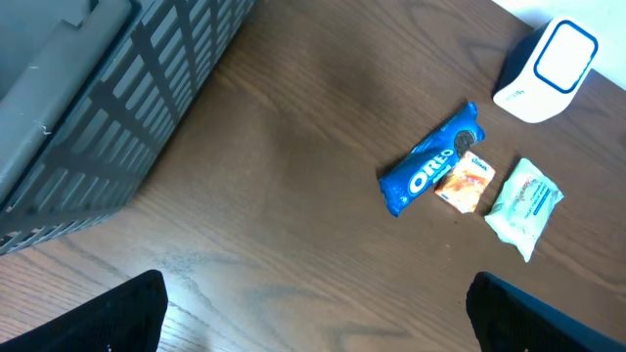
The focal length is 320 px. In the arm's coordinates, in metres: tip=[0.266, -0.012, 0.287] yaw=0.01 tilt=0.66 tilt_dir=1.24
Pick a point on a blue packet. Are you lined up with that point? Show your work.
Blue packet: pixel (433, 156)
Spot straight below the gripper: (251, 242)
Gap right in the picture ≈ 0.225 m
Gap up in the picture ≈ 0.111 m
Picture right, in the arm's axes = (cos(yaw), sin(yaw)) = (cos(0.01), sin(0.01)) = (1.000, 0.010)
Picture up, in the arm's axes = (-sin(yaw), cos(yaw)) = (-0.010, 1.000)
Move = gap right * picture right + gap up * picture up = 0.225 * (1.000, 0.010) + 0.111 * (-0.010, 1.000) = (0.224, 0.113) m
Target = tip + move = (0.266, -0.012) + (0.224, 0.113) = (0.490, 0.101) m
Length of the move = sqrt(0.224^2 + 0.113^2) = 0.251 m
Lined up (within 0.02 m)? 0.251 >= 0.02, so no
